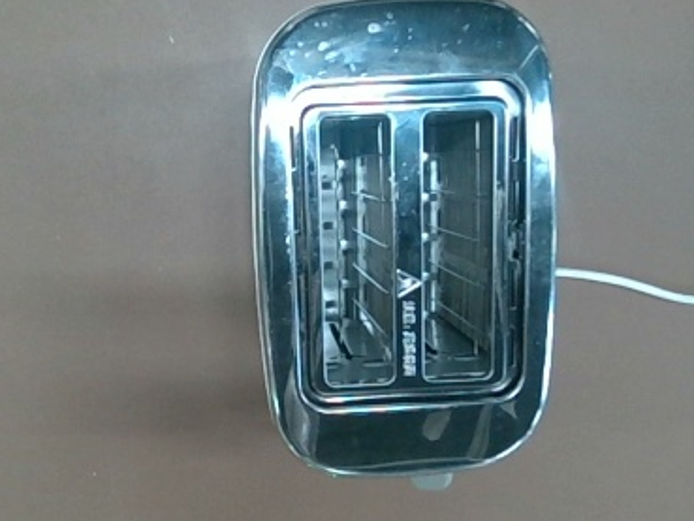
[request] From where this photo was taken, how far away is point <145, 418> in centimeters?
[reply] 55.7
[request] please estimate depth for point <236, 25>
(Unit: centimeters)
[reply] 52.9
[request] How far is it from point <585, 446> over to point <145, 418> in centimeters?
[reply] 35.6
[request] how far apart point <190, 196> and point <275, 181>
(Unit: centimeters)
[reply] 19.0
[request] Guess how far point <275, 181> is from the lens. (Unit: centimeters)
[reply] 36.8
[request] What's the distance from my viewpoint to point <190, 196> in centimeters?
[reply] 54.0
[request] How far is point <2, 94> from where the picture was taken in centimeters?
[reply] 51.1
